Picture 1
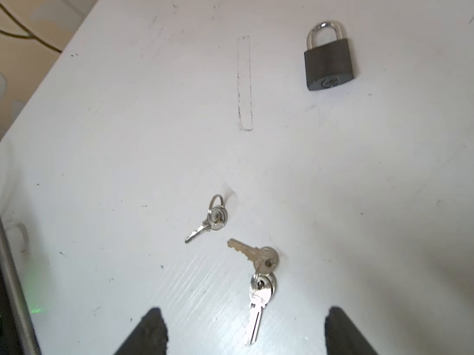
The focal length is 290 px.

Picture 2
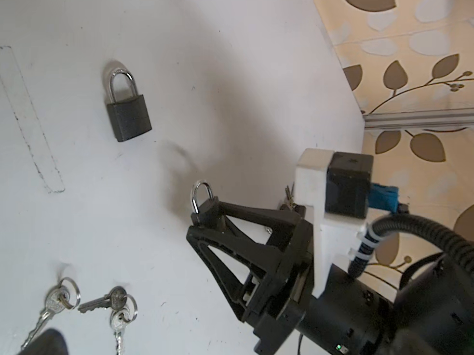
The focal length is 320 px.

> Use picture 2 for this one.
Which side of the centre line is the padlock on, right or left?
left
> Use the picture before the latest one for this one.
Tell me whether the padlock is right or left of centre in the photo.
right
